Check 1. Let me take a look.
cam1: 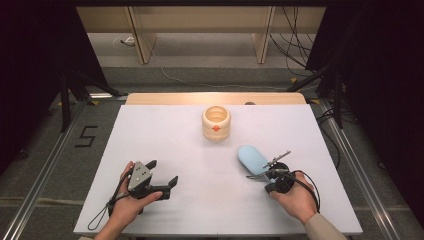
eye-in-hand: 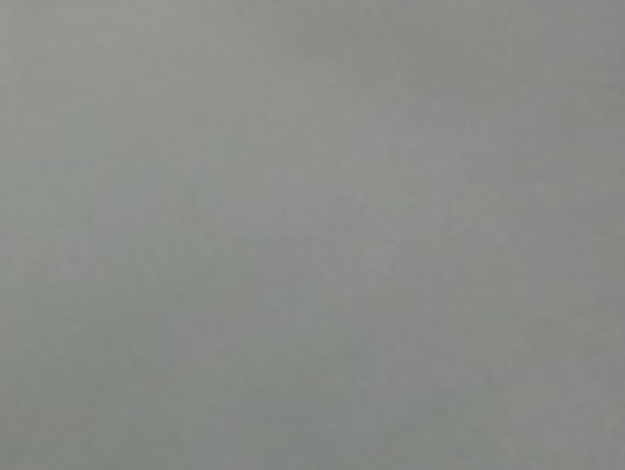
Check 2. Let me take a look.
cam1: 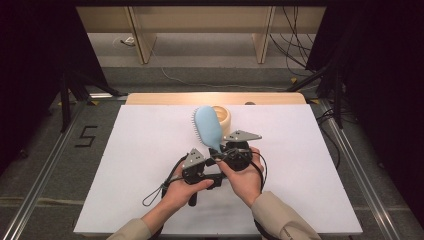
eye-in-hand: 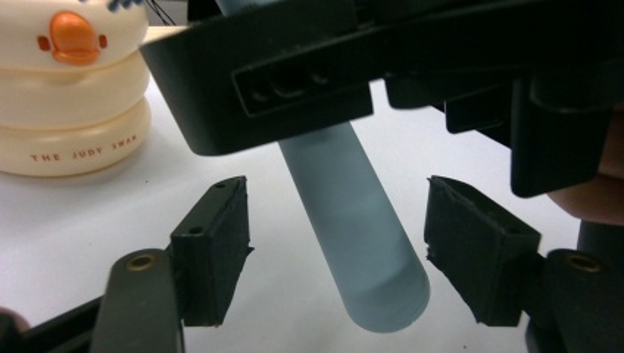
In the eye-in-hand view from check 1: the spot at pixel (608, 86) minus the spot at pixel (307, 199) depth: 39 mm
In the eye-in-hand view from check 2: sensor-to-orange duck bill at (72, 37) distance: 138 mm
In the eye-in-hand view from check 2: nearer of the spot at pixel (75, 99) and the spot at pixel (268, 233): The spot at pixel (75, 99)
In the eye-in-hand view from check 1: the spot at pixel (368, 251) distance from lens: 203 mm
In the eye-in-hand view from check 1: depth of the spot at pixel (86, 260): 190 mm
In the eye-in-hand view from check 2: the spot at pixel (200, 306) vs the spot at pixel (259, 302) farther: The spot at pixel (259, 302)
